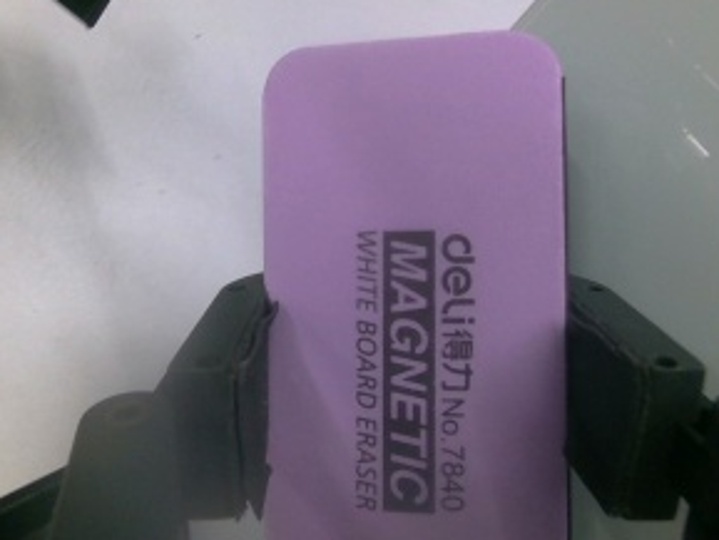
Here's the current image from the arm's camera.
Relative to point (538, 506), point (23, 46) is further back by 6.6 inches.
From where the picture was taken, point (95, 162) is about 9.0 inches away.
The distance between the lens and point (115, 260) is 8.1 inches.
